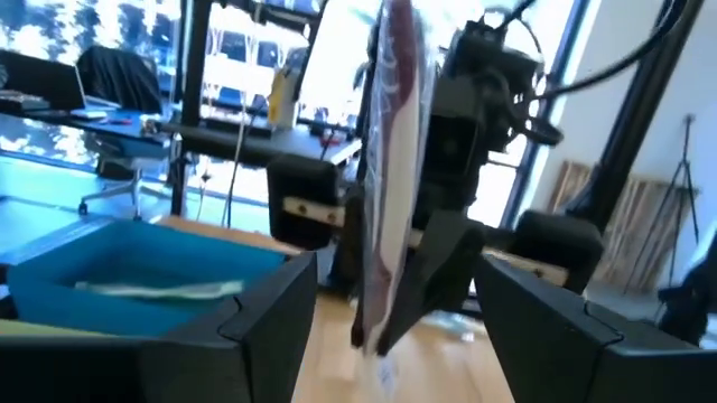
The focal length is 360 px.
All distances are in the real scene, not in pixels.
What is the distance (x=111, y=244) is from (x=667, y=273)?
4034mm

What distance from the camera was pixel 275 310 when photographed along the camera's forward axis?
0.231ft

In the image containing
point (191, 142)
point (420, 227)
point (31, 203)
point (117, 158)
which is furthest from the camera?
point (117, 158)

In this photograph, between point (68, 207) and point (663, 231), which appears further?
point (663, 231)

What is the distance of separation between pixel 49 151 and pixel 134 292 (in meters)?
3.661

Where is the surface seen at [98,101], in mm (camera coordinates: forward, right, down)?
(2189, -1609, -635)

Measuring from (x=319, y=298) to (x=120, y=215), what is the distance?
258.2 centimetres

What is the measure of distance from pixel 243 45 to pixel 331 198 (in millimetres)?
3235

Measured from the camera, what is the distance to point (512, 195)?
3545 millimetres

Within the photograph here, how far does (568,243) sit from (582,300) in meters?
0.121

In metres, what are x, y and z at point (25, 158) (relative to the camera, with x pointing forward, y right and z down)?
(3.156, -2.960, -0.412)

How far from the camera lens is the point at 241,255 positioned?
1.783 feet

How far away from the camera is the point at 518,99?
0.779 ft

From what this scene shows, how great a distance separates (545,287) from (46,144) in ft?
13.657

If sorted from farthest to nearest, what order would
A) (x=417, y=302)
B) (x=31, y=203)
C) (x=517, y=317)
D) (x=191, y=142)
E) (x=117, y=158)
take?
(x=117, y=158) > (x=31, y=203) > (x=191, y=142) > (x=417, y=302) > (x=517, y=317)

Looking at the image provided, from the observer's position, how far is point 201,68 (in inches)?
37.35

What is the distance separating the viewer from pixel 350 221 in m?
0.205

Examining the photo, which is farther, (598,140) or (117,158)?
(598,140)

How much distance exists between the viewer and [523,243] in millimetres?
199

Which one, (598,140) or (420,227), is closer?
(420,227)

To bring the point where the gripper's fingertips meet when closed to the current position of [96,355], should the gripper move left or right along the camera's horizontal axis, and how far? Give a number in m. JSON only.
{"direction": "left", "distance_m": 0.036}

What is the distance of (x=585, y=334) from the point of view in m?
0.061

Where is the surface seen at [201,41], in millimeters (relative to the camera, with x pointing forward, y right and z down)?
(931, -416, -423)

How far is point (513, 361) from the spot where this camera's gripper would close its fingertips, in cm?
4.0

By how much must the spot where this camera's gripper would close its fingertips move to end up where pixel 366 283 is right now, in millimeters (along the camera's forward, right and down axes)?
(19, -8, 9)

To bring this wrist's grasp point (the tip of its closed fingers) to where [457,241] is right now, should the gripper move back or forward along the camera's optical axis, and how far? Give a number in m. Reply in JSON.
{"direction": "forward", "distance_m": 0.071}

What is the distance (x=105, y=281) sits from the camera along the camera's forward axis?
0.493m
